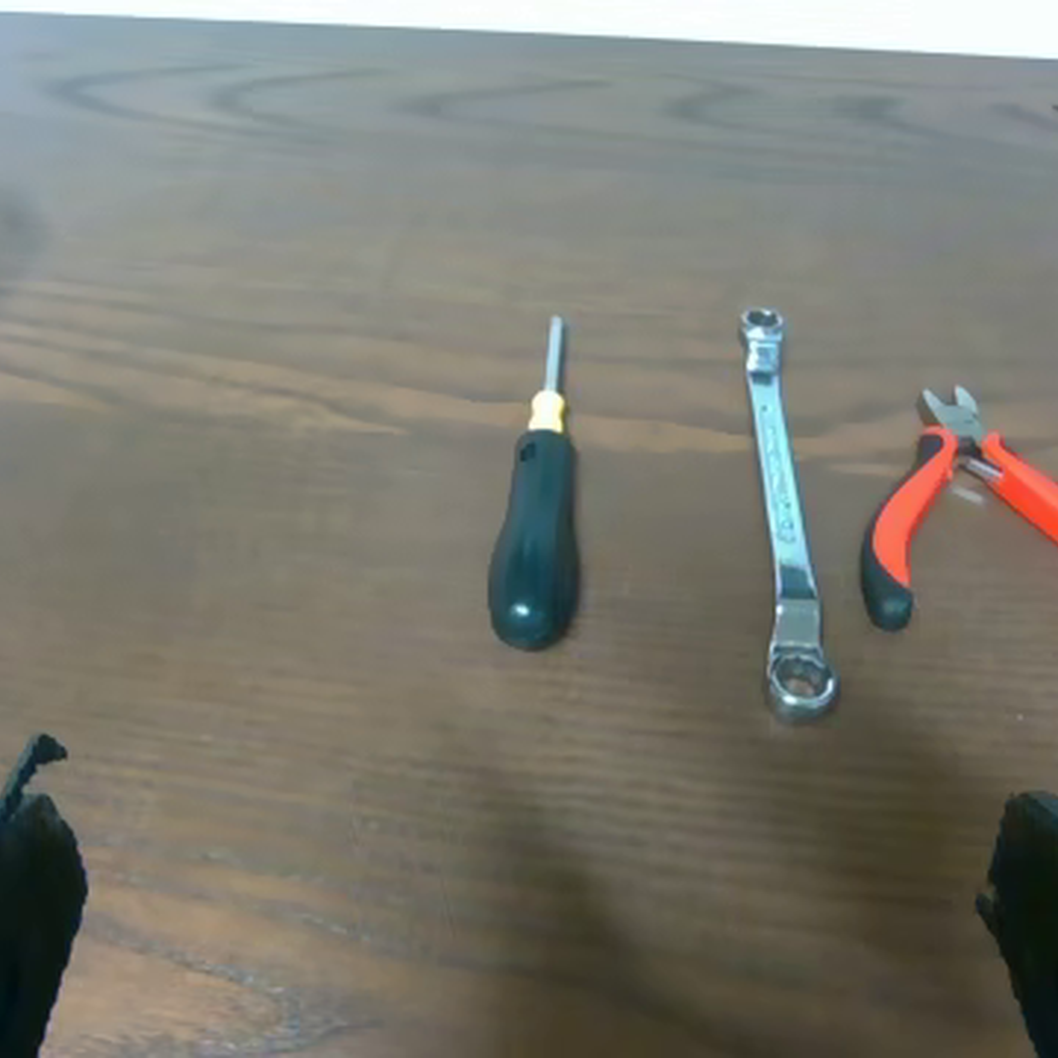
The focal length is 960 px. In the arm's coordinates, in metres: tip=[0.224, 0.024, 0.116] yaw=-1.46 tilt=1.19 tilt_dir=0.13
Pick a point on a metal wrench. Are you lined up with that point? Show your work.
Metal wrench: at (780, 515)
Where the gripper would land if lowered straight down: below the picture
Gap right in the picture: about 0.072 m
Gap up in the picture: about 0.163 m
Picture right, in the arm's axes = (cos(yaw), sin(yaw)) = (cos(-1.46), sin(-1.46)) = (0.111, -0.994)
Picture up, in the arm's axes = (-sin(yaw), cos(yaw)) = (0.994, 0.111)
Move = gap right * picture right + gap up * picture up = 0.072 * (0.111, -0.994) + 0.163 * (0.994, 0.111) = (0.170, -0.053) m
Target = tip + move = (0.224, 0.024) + (0.170, -0.053) = (0.394, -0.029) m
Distance to move = sqrt(0.170^2 + (-0.053)^2) = 0.178 m
Lined up (within 0.02 m)? 0.178 >= 0.02, so no
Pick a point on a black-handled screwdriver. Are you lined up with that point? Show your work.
Black-handled screwdriver: at (536, 501)
Where the gripper would land if lowered straight down: below the picture
Gap right in the picture: about -0.002 m
Gap up in the picture: about 0.157 m
Picture right, in the arm's axes = (cos(yaw), sin(yaw)) = (cos(-1.46), sin(-1.46)) = (0.111, -0.994)
Picture up, in the arm's axes = (-sin(yaw), cos(yaw)) = (0.994, 0.111)
Move = gap right * picture right + gap up * picture up = -0.002 * (0.111, -0.994) + 0.157 * (0.994, 0.111) = (0.156, 0.019) m
Target = tip + move = (0.224, 0.024) + (0.156, 0.019) = (0.380, 0.043) m
Distance to move = sqrt(0.156^2 + 0.019^2) = 0.157 m
Lined up (within 0.02 m)? 0.157 >= 0.02, so no
